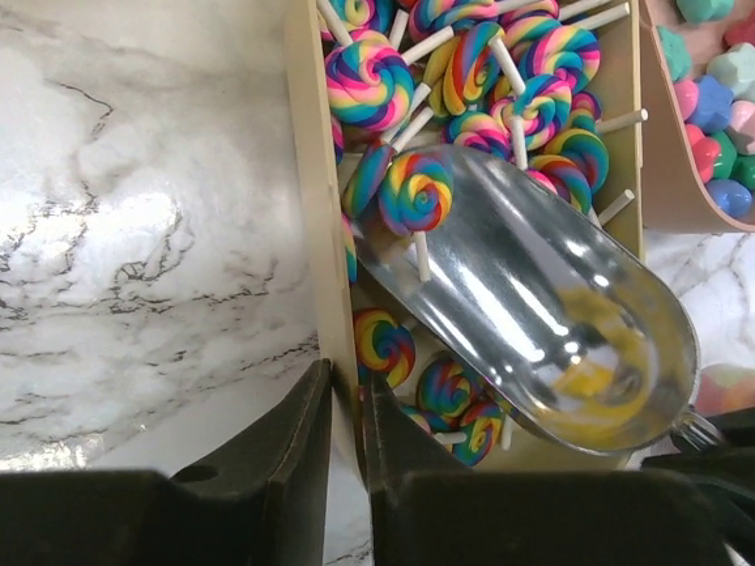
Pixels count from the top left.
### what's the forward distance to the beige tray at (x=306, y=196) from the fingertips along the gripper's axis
About 1.6 inches.

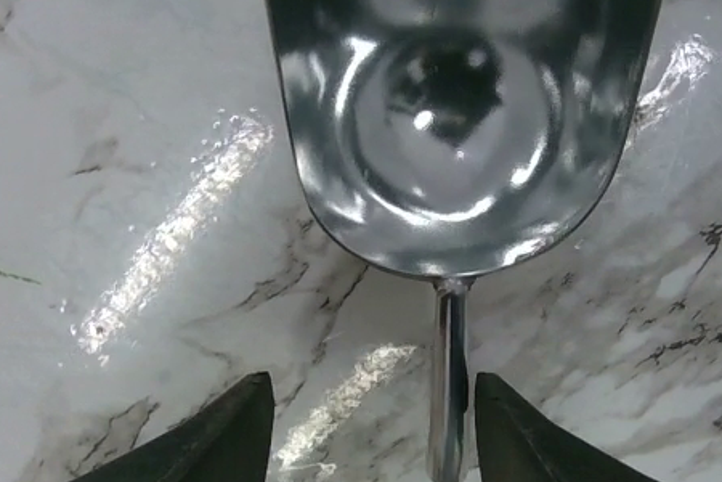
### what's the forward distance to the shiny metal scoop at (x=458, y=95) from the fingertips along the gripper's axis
About 1.1 inches.

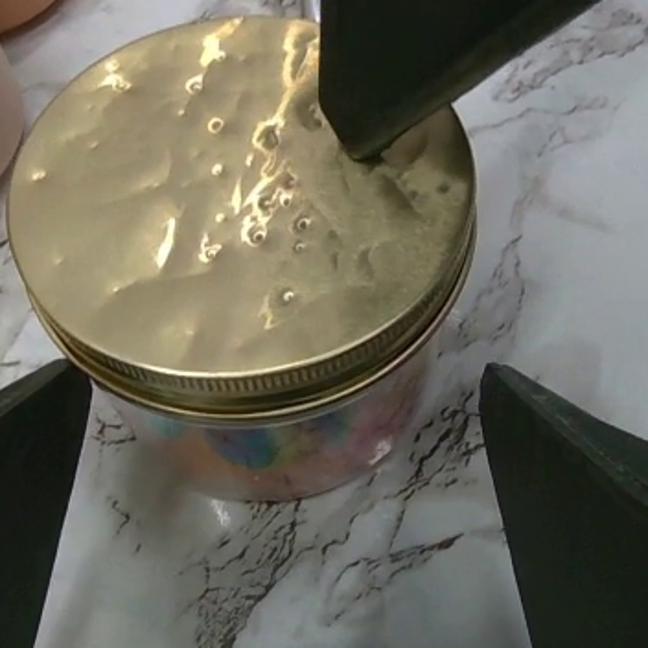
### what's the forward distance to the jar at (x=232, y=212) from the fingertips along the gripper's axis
About 0.3 inches.

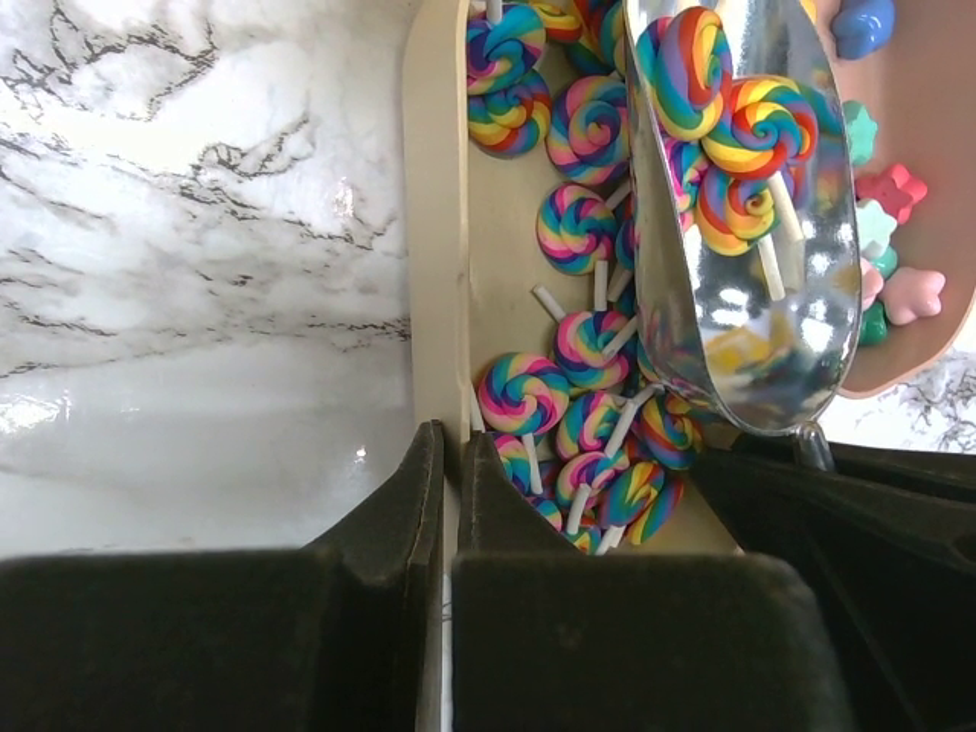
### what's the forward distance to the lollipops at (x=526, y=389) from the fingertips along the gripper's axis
About 0.9 inches.

